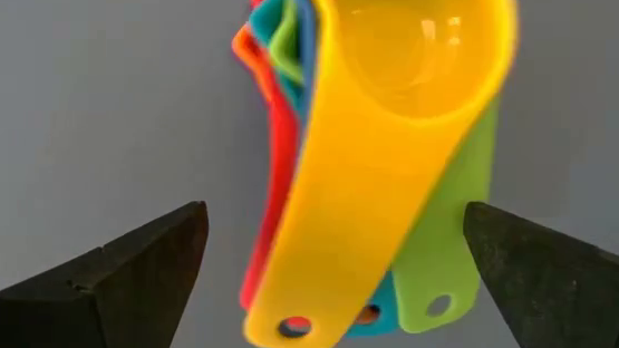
**Tell me the end-effector-frame translation to the handles at (313, 283). No need to be exact.**
Left by 1 cm, down by 2 cm, back by 1 cm

